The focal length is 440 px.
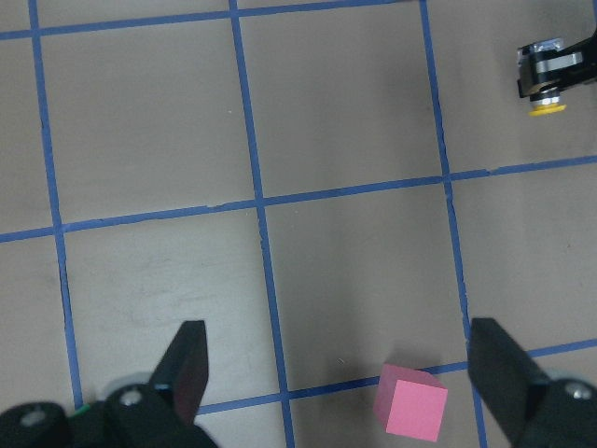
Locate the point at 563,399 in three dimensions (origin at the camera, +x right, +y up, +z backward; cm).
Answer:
(5.7, -3.9, -9.5)

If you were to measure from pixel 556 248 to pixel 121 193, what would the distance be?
0.548 m

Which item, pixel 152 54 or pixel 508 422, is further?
pixel 152 54

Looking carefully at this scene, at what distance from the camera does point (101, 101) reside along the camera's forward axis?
520 mm

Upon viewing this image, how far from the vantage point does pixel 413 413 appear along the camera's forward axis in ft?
1.565

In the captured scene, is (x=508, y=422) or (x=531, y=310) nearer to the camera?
(x=508, y=422)

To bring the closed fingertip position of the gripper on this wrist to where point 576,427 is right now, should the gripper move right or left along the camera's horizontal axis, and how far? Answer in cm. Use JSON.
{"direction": "right", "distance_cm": 4.1}

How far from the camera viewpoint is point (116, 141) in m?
0.520

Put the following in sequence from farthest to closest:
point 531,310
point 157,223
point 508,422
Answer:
point 531,310 > point 157,223 > point 508,422

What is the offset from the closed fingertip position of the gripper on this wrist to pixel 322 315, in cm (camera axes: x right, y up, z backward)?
(0.9, -7.5, -37.4)

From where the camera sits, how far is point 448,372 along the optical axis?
544 millimetres

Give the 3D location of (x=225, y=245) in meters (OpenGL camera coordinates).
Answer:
(-0.097, -0.027, -0.527)

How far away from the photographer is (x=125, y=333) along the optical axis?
0.513 metres

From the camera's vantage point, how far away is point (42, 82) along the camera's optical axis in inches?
20.26

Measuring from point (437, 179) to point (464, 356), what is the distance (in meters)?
0.224

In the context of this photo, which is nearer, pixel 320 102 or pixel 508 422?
pixel 508 422

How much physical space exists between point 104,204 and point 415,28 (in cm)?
44.3

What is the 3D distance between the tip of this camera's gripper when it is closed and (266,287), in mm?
377

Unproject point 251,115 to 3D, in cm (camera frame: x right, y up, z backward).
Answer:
(-6.7, 13.1, -53.5)

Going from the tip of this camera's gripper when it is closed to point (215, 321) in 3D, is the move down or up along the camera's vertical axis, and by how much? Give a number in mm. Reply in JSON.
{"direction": "down", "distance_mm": 80}

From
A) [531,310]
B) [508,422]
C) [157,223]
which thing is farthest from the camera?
[531,310]

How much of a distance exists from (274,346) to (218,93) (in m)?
0.315

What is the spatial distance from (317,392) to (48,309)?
331 mm

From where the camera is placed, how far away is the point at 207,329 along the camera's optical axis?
521 mm

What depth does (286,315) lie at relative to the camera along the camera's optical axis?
1.738 ft

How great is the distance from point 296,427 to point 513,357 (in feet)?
1.534

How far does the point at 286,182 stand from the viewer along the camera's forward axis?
536 millimetres
